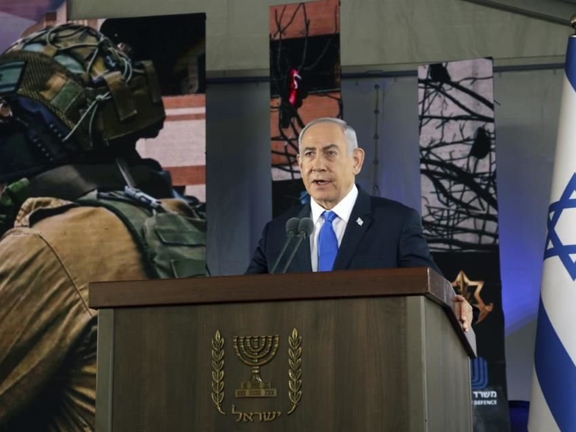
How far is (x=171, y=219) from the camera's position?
31.8ft

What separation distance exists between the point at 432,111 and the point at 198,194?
1.25 meters

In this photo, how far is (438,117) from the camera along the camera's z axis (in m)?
9.35

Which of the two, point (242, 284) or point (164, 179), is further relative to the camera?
point (164, 179)

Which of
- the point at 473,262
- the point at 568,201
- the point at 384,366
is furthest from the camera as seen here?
the point at 473,262

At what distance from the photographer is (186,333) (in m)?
3.72

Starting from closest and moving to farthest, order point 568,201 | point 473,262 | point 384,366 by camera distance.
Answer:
point 384,366 < point 568,201 < point 473,262

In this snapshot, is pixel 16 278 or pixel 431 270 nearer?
pixel 431 270

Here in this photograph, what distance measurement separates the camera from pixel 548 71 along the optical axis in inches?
367

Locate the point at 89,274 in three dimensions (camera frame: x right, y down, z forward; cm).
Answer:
(-99, 29, 965)

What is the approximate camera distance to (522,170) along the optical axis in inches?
369

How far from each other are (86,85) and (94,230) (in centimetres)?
86

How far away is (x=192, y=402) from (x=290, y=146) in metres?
5.83

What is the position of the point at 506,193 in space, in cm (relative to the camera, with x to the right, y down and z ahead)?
(106, -11, 938)

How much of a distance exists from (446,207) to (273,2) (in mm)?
1521

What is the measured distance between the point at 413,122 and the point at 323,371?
5.96m

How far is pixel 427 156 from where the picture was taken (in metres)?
9.34

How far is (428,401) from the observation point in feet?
11.3

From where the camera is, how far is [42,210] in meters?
9.99

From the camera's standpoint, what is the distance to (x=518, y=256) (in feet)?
30.4

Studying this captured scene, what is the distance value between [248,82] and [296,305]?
6352 mm

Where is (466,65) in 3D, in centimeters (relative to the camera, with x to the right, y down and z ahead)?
(86, -73, 928)

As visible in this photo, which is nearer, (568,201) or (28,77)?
(568,201)
